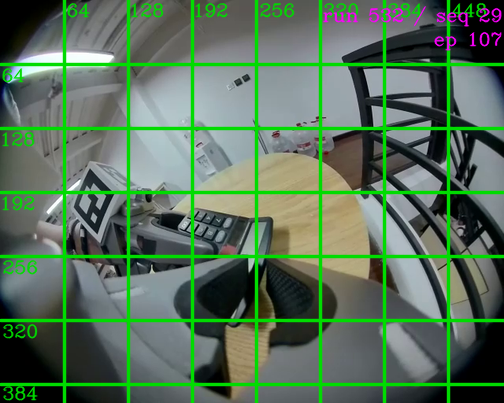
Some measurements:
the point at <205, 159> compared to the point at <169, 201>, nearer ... The point at <205, 159>.
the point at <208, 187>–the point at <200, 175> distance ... 1.66 m.
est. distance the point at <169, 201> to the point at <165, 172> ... 0.84 m.
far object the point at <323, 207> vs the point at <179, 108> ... The point at <179, 108>.
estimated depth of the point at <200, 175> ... 1.88 m.
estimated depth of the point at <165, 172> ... 2.05 m.
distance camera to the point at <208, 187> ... 0.44 m.
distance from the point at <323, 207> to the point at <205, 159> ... 1.76 m.
